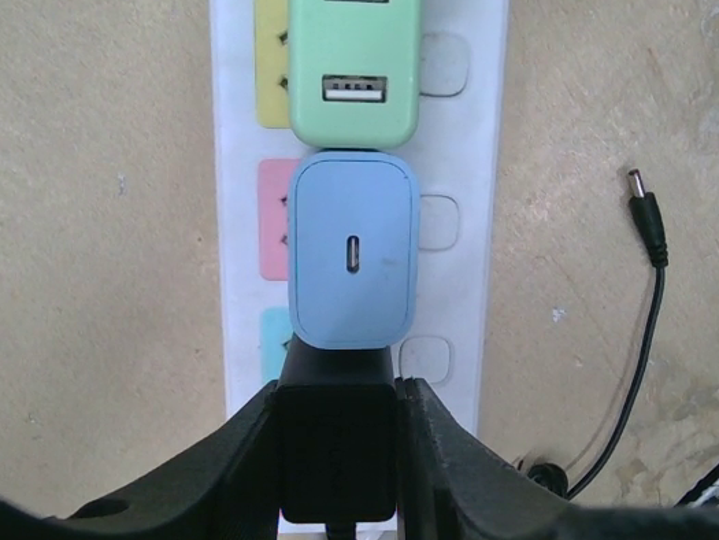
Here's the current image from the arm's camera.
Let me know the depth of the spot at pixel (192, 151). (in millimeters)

189 millimeters.

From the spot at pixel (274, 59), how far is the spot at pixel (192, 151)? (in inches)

1.5 inches.

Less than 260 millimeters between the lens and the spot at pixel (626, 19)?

Yes.

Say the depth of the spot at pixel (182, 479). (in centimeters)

8.6 centimeters.

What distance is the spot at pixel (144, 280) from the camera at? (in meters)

0.198 meters.

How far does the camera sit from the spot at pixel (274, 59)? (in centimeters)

17.6 centimeters.

